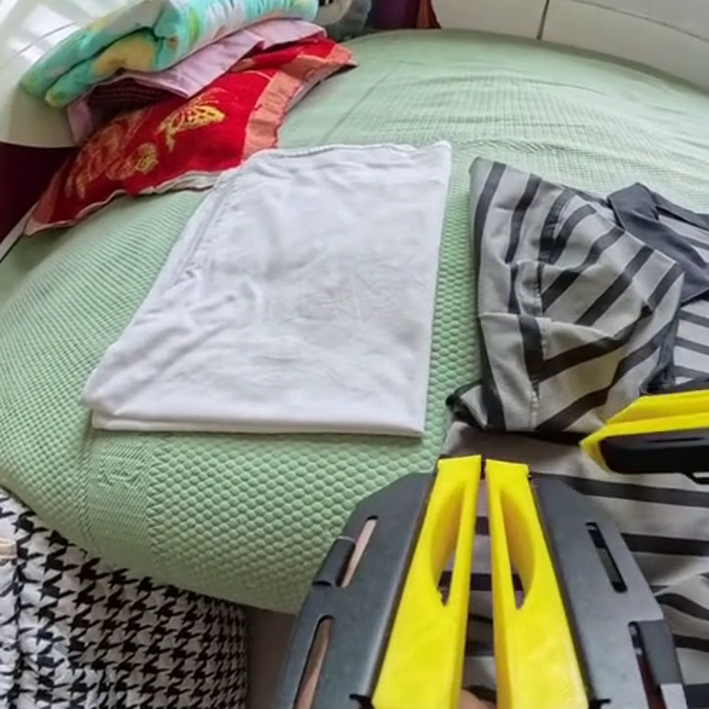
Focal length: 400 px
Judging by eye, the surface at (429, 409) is 11.3 inches from the camera.
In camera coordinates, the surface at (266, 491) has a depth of 10.9 inches.
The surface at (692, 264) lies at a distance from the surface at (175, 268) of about 21.3 inches.
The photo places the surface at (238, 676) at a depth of 20.2 inches.
